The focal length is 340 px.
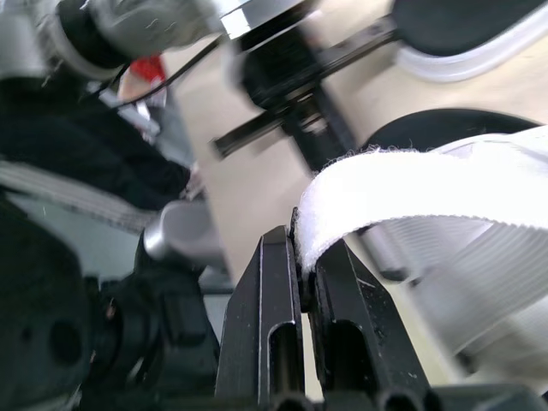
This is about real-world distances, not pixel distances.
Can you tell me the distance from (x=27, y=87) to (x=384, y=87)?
262mm

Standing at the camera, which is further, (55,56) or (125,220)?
(125,220)

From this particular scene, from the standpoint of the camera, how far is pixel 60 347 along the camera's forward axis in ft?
0.711

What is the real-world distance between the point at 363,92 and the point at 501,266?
0.146 meters

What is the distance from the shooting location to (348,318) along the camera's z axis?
6.2 centimetres

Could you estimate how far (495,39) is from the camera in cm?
18.0

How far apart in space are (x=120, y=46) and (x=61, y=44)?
0.045 metres

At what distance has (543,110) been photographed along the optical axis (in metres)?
0.189

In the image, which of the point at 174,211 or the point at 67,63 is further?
the point at 174,211

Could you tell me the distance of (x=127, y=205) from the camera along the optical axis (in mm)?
765

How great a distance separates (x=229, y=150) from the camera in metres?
0.215

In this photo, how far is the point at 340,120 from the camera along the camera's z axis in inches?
7.21

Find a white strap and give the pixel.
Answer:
(412, 184)

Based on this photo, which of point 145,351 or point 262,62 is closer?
point 262,62

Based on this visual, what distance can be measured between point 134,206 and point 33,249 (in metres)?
0.577

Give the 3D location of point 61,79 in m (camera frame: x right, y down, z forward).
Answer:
(-0.159, -0.097, 0.249)

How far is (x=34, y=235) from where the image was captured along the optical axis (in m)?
0.229

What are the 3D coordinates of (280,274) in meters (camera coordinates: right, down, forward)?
(0.001, 0.014, 0.070)
